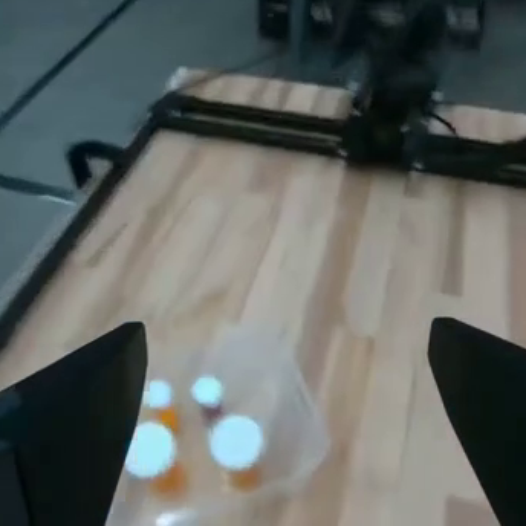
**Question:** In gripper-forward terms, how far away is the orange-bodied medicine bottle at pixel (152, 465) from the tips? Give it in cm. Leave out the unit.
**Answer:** 22.4

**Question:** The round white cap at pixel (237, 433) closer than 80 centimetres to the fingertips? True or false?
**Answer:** true

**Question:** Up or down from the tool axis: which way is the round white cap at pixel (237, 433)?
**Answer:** down

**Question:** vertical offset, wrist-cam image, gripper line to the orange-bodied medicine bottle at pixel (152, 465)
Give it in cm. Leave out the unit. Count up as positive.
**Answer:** -24.3

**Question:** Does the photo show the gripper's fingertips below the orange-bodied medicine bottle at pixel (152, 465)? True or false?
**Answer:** false

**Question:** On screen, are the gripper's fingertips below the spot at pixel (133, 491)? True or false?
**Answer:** false

